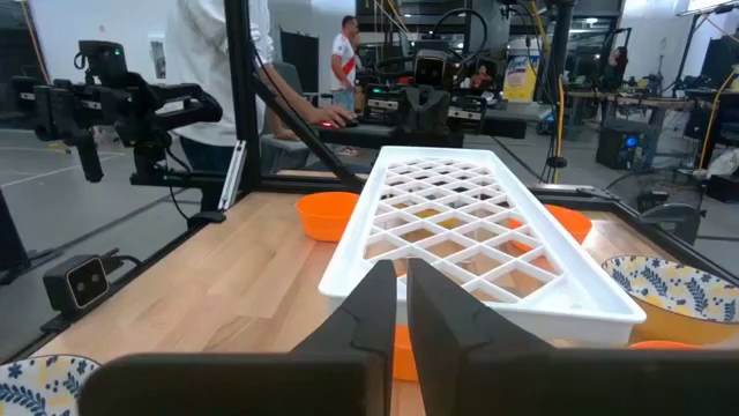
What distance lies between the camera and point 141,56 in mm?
5095

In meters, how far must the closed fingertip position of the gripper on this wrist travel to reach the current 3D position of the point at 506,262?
0.122

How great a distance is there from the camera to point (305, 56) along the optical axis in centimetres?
561.8

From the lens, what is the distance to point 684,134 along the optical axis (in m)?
4.082

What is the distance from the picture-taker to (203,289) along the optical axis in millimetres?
438

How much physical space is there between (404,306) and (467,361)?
97mm

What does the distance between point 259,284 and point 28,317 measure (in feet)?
6.297

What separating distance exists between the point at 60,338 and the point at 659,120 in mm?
5604

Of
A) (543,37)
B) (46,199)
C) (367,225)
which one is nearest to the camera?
(367,225)

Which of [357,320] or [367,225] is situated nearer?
[357,320]

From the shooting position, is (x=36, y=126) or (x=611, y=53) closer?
(x=36, y=126)

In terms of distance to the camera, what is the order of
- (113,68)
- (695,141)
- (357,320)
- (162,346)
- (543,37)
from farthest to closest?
1. (695,141)
2. (543,37)
3. (113,68)
4. (162,346)
5. (357,320)

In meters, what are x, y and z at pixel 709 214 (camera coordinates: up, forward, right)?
(-0.030, 3.379, 3.133)

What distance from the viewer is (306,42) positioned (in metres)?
5.580

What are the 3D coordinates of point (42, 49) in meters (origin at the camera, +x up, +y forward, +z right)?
(2.087, 4.781, -4.179)

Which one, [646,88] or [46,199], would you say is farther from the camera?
[646,88]

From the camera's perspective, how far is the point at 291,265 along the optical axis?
0.498 meters

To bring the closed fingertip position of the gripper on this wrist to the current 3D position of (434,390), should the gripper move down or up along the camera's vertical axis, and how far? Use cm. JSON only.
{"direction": "down", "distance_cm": 2.0}

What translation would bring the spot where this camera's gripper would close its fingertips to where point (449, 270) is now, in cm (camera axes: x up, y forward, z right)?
(-1.4, 9.4, 3.5)

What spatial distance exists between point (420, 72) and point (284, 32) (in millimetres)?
5594

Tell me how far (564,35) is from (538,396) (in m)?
1.432

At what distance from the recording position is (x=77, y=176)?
152.09 inches

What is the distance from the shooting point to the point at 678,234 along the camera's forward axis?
0.619m

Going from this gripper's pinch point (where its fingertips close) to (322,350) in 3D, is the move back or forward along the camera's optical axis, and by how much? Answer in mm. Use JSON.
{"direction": "back", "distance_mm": 52}

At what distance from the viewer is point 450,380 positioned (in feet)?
0.235

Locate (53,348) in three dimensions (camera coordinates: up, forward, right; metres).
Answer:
(-0.124, 0.336, -0.283)

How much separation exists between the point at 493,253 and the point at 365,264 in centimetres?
7.9
